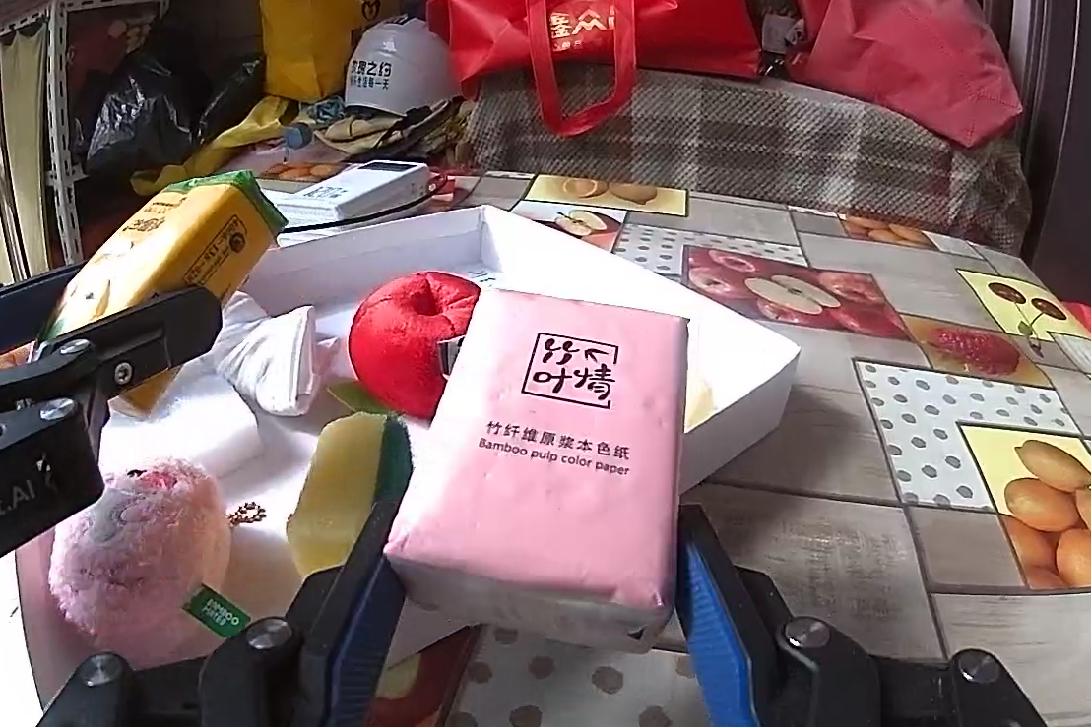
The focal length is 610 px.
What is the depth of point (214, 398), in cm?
23.0
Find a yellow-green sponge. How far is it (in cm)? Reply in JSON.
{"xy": [349, 481], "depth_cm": 16.6}
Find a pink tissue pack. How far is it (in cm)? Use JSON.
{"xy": [555, 452], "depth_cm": 11.0}
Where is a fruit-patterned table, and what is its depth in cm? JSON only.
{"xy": [989, 481], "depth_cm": 23.4}
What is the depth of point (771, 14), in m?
0.730
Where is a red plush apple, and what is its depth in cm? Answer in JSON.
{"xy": [413, 333], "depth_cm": 23.7}
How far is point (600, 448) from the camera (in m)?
0.111
